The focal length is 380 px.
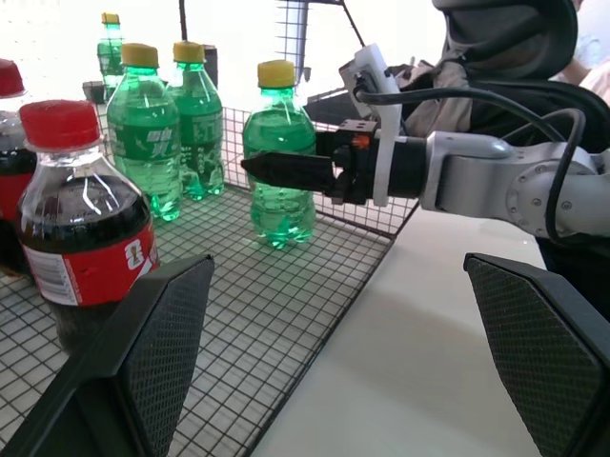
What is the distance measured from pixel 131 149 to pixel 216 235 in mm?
112

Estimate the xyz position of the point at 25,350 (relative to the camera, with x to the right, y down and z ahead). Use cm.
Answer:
(-18.1, 7.8, 24.0)

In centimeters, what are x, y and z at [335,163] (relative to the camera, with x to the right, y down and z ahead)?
(2.2, -4.9, 27.5)

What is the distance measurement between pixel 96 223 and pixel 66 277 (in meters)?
0.031

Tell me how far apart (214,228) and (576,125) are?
30.9cm

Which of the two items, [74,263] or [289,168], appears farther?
[289,168]

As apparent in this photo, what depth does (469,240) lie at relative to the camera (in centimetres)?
41.2

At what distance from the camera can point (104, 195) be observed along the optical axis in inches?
7.25

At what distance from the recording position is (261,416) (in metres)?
0.217

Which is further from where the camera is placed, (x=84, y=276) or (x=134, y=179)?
(x=134, y=179)

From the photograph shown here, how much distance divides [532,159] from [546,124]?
0.030 metres

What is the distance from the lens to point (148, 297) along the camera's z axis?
71 mm

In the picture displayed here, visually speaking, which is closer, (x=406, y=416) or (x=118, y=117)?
(x=406, y=416)

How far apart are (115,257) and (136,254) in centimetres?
1.2

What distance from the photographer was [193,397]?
22.4 cm

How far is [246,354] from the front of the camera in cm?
25.5

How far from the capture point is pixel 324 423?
219mm

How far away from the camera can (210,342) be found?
0.858 feet

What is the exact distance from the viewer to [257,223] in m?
0.354

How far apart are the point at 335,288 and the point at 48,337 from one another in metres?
0.213

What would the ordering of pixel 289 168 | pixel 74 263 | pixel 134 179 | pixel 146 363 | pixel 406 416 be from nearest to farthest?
pixel 146 363, pixel 74 263, pixel 406 416, pixel 289 168, pixel 134 179

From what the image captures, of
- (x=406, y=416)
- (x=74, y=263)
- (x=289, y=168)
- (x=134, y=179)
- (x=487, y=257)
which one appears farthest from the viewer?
(x=134, y=179)

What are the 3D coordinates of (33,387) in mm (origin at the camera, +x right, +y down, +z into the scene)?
(-160, 94, 220)
